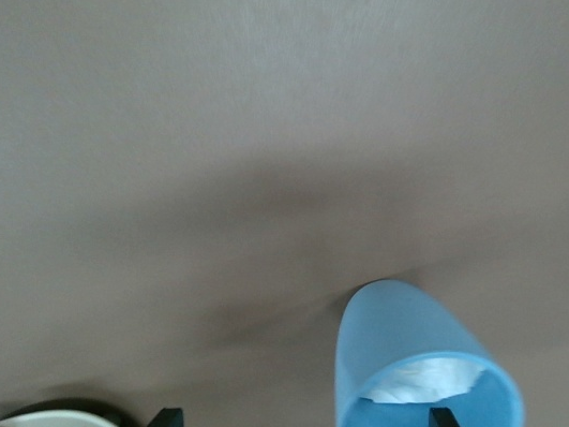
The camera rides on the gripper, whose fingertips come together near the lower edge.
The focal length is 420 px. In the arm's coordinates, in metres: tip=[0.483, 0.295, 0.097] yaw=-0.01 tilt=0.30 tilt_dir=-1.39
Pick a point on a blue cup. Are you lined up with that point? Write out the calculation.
Blue cup: at (392, 327)
Going straight down, the gripper lands at: (306, 298)
Error right in the picture ≈ 0.040 m
Error up in the picture ≈ 0.018 m (as if seen from straight overhead; perspective puts the point's pixel below the landing spot)
Picture right, in the arm's axes = (cos(yaw), sin(yaw)) = (cos(-0.01), sin(-0.01)) = (1.000, -0.010)
Picture up, in the arm's axes = (-sin(yaw), cos(yaw)) = (0.010, 1.000)
Move = error right × picture right + error up × picture up = 0.040 × (1.000, -0.010) + 0.018 × (0.010, 1.000) = (0.040, 0.018) m
Goal = tip + move = (0.483, 0.295) + (0.040, 0.018) = (0.523, 0.313) m
Length of the move = √(0.040² + 0.018²) = 0.044 m
Lined up (within 0.02 m)? 0.044 ≥ 0.02, so no
